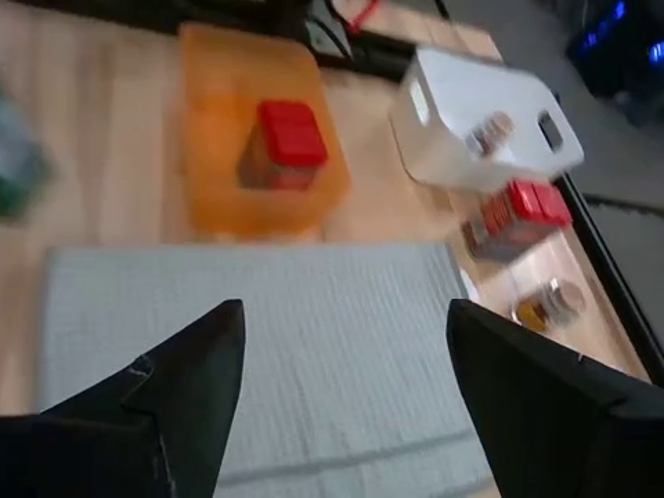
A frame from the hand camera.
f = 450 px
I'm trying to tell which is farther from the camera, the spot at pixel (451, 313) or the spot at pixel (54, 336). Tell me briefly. It's the spot at pixel (54, 336).
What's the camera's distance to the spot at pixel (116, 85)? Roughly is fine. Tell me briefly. Depth: 41 cm.
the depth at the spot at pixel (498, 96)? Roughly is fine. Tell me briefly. 58 cm from the camera.
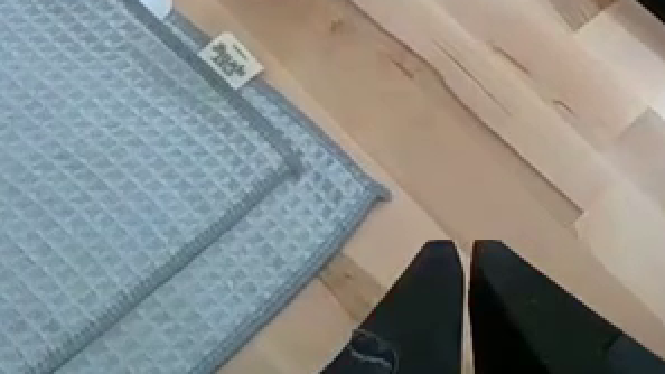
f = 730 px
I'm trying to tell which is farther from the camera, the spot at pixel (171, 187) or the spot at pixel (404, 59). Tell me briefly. It's the spot at pixel (404, 59).
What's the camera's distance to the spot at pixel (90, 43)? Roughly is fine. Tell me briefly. Depth: 32 cm.
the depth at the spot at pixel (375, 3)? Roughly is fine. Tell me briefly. 36 cm from the camera.
